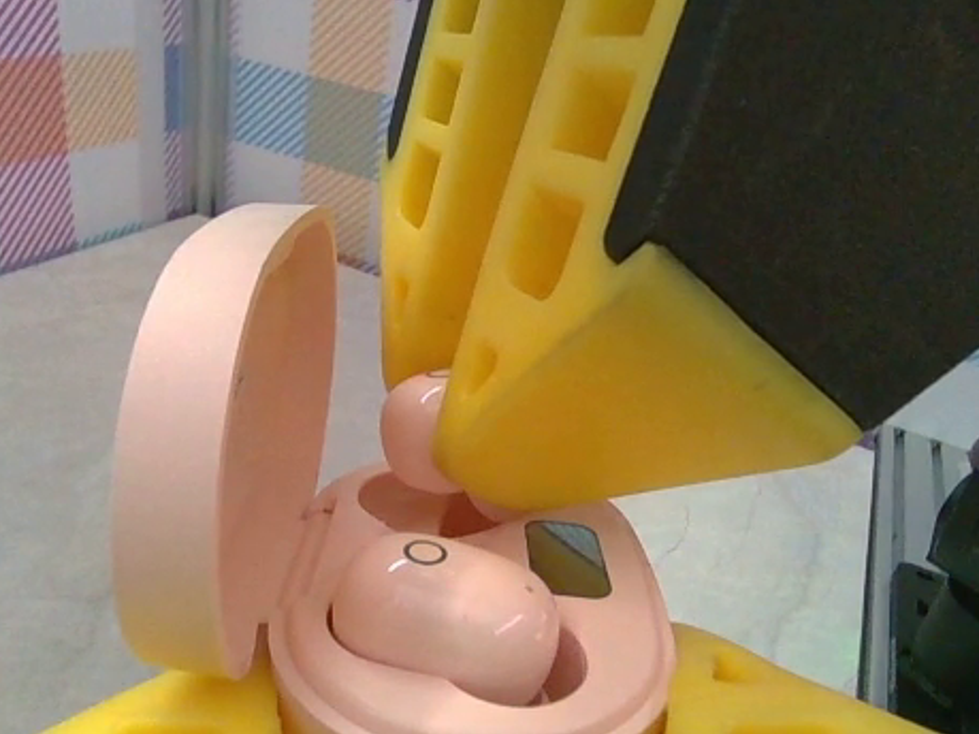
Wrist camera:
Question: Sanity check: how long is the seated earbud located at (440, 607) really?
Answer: 2.0 cm

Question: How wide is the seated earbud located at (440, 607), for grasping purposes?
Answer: 1.2 cm

